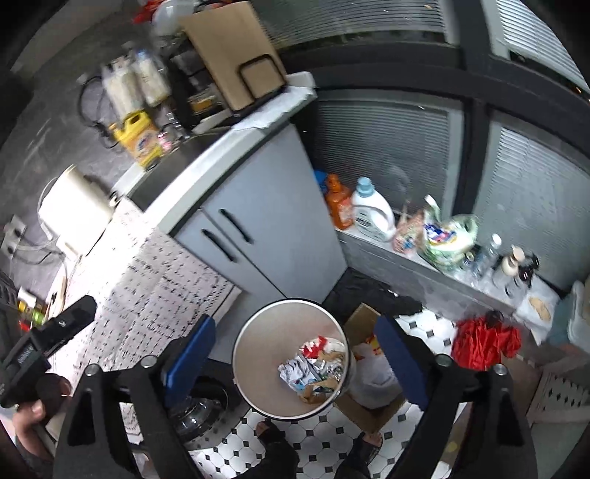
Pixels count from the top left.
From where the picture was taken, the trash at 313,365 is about 562 mm away.
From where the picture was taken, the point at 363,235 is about 861 mm away.
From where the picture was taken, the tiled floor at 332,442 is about 748 mm away.
